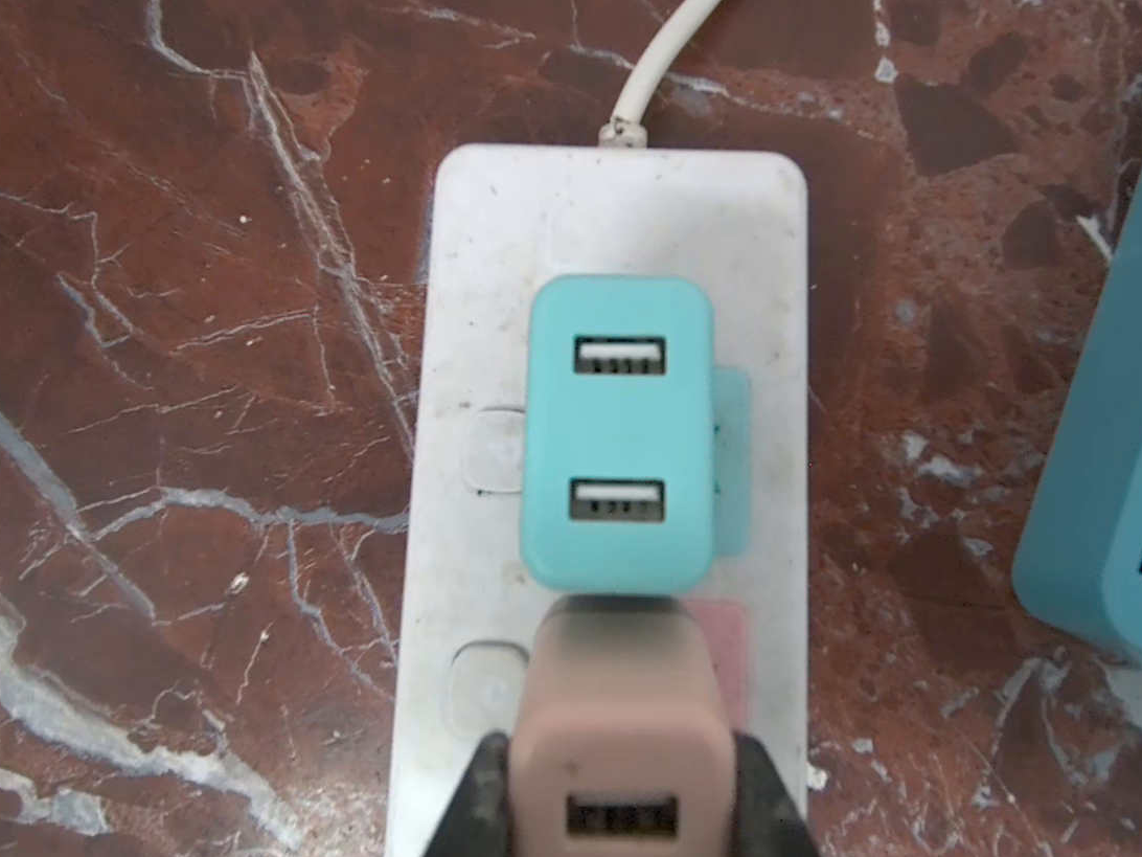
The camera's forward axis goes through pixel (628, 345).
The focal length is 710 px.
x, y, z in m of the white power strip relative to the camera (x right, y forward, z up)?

(0.000, 0.146, 0.025)

